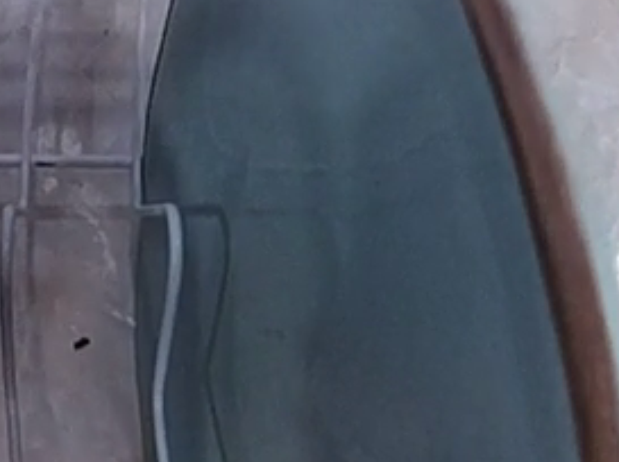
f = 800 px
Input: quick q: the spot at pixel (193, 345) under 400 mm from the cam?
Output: Yes.
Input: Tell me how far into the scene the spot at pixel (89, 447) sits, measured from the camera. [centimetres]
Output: 22.8 cm.
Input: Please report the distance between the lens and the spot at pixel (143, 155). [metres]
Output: 0.225 m.
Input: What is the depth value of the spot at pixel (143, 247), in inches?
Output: 8.8 in.
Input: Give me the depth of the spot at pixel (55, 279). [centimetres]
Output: 23.0 cm.
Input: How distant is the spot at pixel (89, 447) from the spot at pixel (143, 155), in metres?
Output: 0.087 m.
